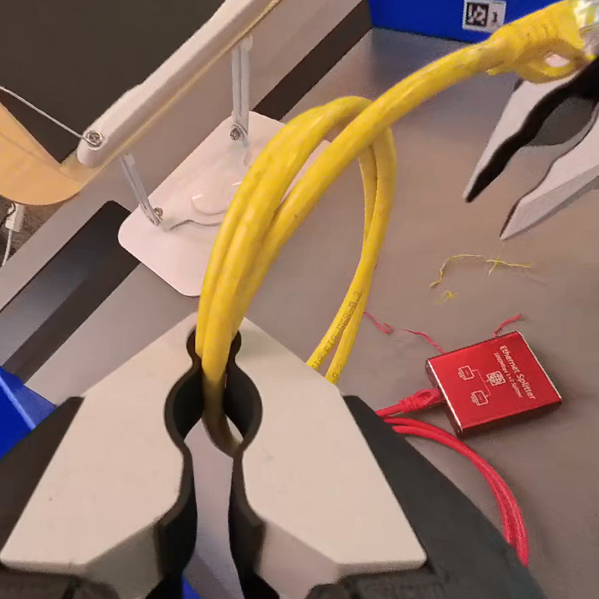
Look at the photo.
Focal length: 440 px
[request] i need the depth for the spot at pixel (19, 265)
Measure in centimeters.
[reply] 52.4 cm
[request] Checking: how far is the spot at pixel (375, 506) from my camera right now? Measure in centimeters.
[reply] 7.1 cm
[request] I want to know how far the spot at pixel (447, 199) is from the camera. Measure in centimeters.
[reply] 44.7 cm
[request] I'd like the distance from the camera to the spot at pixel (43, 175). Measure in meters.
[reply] 0.311 m
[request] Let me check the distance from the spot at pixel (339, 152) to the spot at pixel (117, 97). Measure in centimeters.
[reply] 29.0 cm
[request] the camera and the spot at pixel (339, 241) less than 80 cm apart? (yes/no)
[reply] yes
